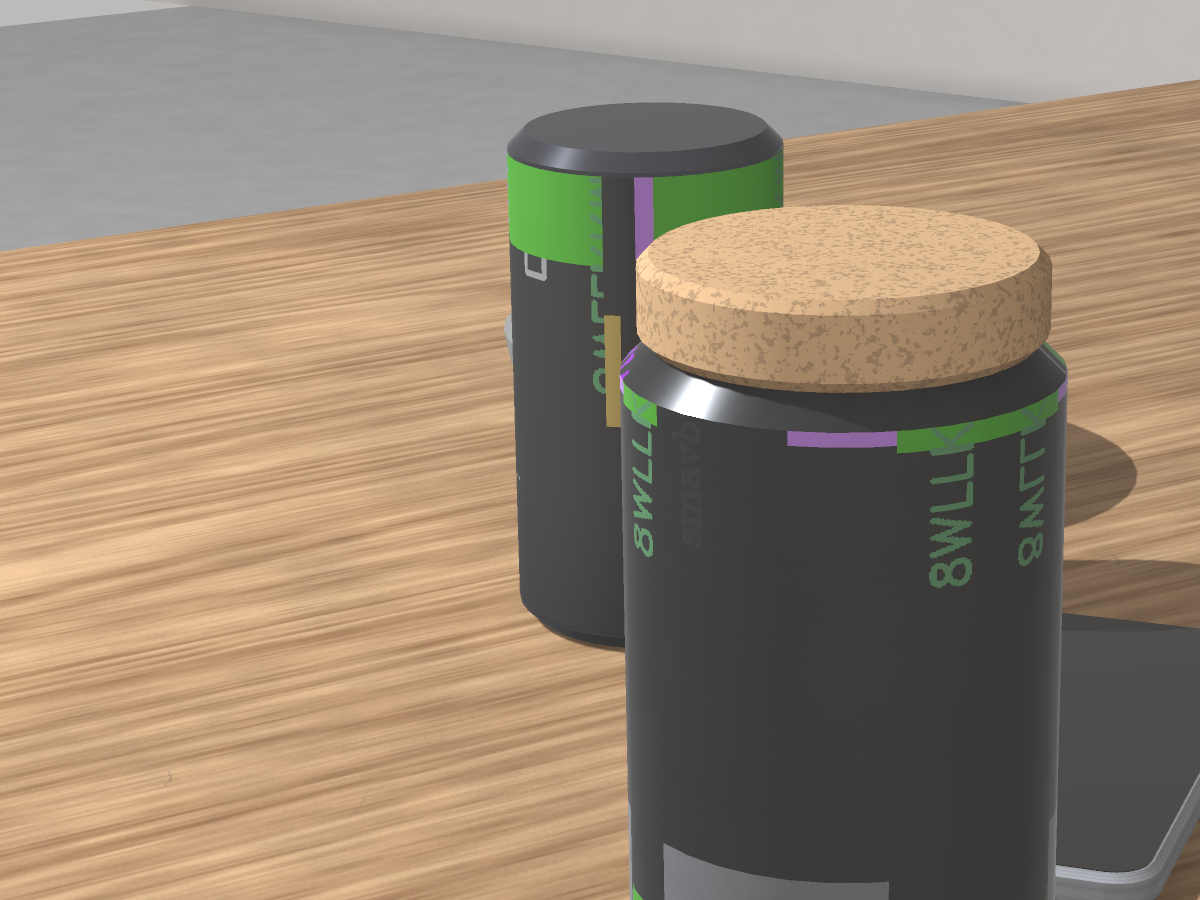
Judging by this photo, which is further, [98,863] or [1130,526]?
[1130,526]

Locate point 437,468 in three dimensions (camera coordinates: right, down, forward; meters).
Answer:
(-0.046, 0.005, 0.907)

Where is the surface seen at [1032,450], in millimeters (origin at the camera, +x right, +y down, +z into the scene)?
(69, 0, 508)

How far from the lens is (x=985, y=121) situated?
1351 mm

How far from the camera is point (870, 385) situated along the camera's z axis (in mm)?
495

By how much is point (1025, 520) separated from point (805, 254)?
0.056 m

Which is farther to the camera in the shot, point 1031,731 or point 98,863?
point 98,863

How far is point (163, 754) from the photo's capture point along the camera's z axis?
28.03 inches

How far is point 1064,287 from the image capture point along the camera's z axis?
1.085m

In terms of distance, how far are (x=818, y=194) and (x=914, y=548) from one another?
0.736m

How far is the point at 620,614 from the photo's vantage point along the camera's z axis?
0.762 meters

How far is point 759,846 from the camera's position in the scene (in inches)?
20.41

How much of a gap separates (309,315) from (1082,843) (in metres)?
0.491

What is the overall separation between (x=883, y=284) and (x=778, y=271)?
1.9 centimetres

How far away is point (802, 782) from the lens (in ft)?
1.681

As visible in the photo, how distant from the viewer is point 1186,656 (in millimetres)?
734

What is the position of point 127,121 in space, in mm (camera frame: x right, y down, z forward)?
(-657, -457, 4428)

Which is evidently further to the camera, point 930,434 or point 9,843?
point 9,843

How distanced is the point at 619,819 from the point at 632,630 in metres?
0.149

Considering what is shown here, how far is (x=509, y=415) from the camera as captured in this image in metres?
0.955

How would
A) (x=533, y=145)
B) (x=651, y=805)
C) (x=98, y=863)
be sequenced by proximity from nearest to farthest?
(x=651, y=805) → (x=98, y=863) → (x=533, y=145)

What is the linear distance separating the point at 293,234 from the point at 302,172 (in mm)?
2936

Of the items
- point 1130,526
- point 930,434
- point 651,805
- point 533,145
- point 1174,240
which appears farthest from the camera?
point 1174,240
